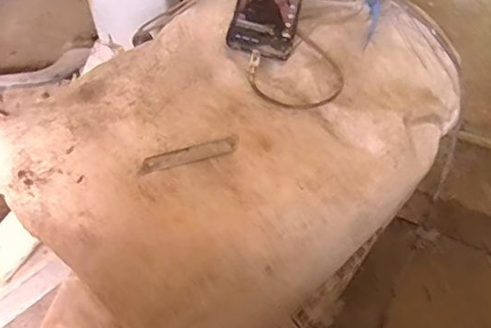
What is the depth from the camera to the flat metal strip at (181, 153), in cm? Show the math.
Edges: (140, 167), (236, 143)
Actual size parallel to the image plane: about 9.7 cm
Size in pixels = sqrt((236 - 140)^2 + (167 - 143)^2) = 99 px
Focal length: about 520 px
Distance from the camera = focal length * actual size / size in pixels = 520 * 9.7 / 99 = 50.9 cm
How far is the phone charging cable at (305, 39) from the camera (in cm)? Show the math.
Edges: (247, 75), (343, 75)
Actual size parallel to the image plane: about 10.6 cm
Size in pixels = 343 - 247 = 96 px
Distance from the camera = focal length * actual size / size in pixels = 520 * 10.6 / 96 = 57.4 cm
